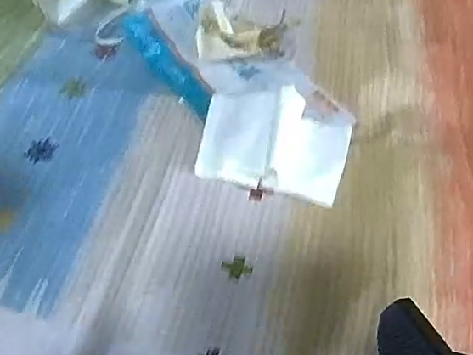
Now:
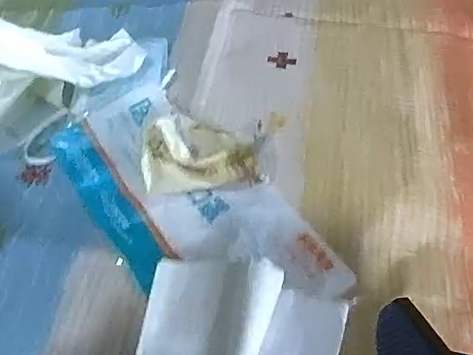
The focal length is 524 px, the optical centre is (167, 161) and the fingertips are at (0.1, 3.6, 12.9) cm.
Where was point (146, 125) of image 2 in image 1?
[201, 9]
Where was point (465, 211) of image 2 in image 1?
[437, 88]
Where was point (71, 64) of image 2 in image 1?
out of view
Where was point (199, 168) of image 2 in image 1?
[239, 42]
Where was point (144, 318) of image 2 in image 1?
[203, 132]
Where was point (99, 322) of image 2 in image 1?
[166, 139]
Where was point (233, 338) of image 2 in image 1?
[269, 144]
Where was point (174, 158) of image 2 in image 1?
[221, 32]
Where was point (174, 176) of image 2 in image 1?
[220, 46]
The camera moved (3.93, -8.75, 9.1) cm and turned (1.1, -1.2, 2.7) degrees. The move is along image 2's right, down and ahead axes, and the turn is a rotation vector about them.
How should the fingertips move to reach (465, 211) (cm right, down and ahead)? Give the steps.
Same point in image 1: (437, 88)
Lens distortion: too large to triangulate
Depth ≈ 26.0 cm
Right of the camera ≈ 16.8 cm
Down from the camera ≈ 2.8 cm
Offset = (right, down, depth) - fingertips = (16.8, 2.8, 26.0) - (0.1, 3.6, 12.9) = (16.7, -0.8, 13.1) cm
Between the fingers? no
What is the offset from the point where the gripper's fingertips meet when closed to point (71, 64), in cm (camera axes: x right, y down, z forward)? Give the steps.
Same point in image 1: out of view, so can't triangulate
Depth ≈ 32.6 cm
Right of the camera ≈ -6.1 cm
Down from the camera ≈ -6.2 cm
Offset = (right, down, depth) - fingertips = (-6.1, -6.2, 32.6) - (0.1, 3.6, 12.9) = (-6.2, -9.8, 19.7) cm
Between the fingers? no
